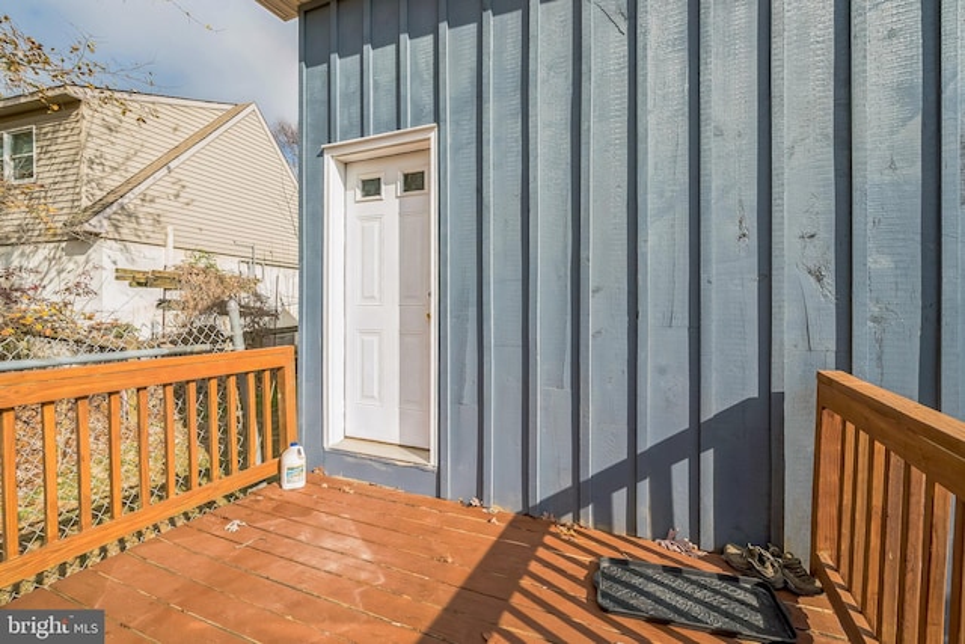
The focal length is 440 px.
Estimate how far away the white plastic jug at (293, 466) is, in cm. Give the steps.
Endpoints: (293, 441), (293, 489)
Physical size ≈ 31.1 cm
Size in pixels = 489 - 441 = 48 px
Distance = focal length · physical size / size in pixels = 440 · 31.1 / 48 = 285.1 cm
